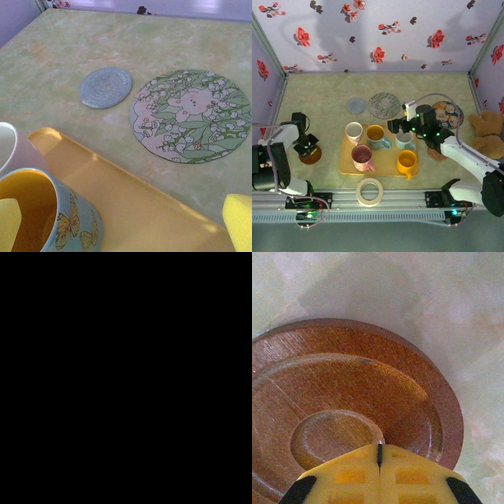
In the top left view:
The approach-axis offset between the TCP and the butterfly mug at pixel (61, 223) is 4.3cm.
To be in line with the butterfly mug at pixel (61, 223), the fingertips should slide 4.6cm left.
